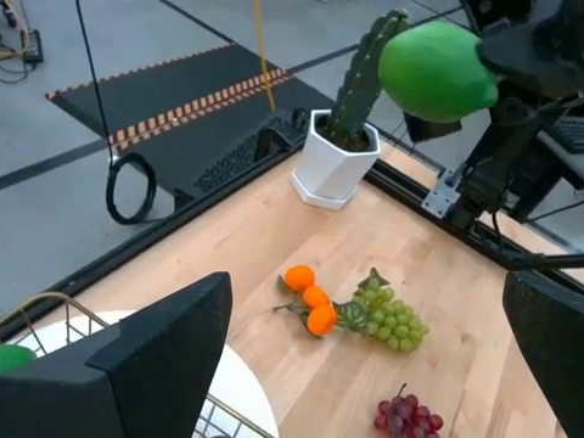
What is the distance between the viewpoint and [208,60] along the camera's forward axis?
2.84 metres

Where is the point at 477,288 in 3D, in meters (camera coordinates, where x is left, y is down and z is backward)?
(-0.342, 0.129, -0.694)

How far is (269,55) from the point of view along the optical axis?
123.41 inches

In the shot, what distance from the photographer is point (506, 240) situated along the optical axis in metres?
0.79

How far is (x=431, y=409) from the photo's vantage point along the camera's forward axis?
51.6cm

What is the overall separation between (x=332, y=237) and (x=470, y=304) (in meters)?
0.27

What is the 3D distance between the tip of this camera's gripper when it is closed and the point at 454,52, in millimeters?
153

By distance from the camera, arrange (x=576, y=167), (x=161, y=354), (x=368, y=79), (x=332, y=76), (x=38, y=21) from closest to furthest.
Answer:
(x=161, y=354) → (x=368, y=79) → (x=576, y=167) → (x=38, y=21) → (x=332, y=76)

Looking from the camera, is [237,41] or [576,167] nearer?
[576,167]

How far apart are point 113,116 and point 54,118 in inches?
10.36

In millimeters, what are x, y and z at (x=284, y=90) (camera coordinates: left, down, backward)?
(49, -904, -2799)

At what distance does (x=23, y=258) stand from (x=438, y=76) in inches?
65.36

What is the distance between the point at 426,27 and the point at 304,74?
9.875 ft

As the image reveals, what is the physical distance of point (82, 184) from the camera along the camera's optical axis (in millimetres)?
1789

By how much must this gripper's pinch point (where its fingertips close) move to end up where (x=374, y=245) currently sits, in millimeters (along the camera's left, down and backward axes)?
(-131, 28, -607)

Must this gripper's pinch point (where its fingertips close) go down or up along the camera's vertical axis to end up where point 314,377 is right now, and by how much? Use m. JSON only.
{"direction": "down", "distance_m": 0.190}

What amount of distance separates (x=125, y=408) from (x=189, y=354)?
0.065 ft

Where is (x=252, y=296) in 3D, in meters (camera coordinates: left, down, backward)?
(0.056, 0.113, -0.584)

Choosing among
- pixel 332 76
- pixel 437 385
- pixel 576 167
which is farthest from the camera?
pixel 332 76

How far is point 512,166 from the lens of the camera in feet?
2.19

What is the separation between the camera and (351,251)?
0.69 m

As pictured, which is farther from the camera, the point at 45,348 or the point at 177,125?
the point at 177,125

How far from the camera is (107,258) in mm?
556

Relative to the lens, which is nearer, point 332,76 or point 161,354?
point 161,354

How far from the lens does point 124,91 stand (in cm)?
232.9

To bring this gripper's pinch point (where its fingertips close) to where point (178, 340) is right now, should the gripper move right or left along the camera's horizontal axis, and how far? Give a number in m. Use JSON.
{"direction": "left", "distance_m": 0.043}

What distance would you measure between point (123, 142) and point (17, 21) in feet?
3.66
